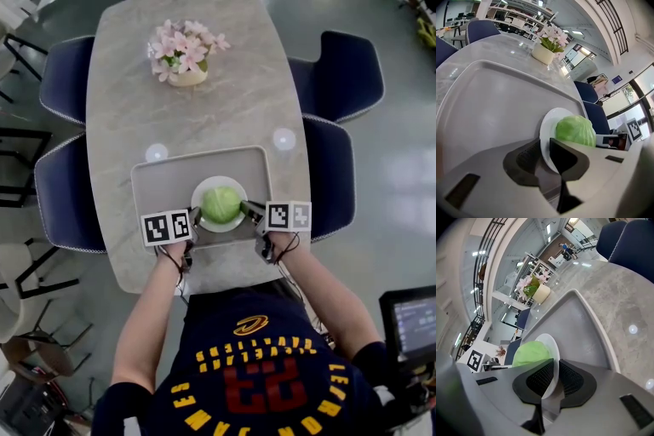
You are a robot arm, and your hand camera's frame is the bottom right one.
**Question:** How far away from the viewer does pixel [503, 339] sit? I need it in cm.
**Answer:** About 474.4 cm

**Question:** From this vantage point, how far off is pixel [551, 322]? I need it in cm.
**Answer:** About 19.5 cm

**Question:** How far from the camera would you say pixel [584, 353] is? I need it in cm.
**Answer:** About 8.3 cm

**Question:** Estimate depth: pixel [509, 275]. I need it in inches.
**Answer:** About 73.7 in

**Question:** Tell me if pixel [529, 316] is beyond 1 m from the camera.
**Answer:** No

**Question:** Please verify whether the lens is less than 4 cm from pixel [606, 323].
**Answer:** No

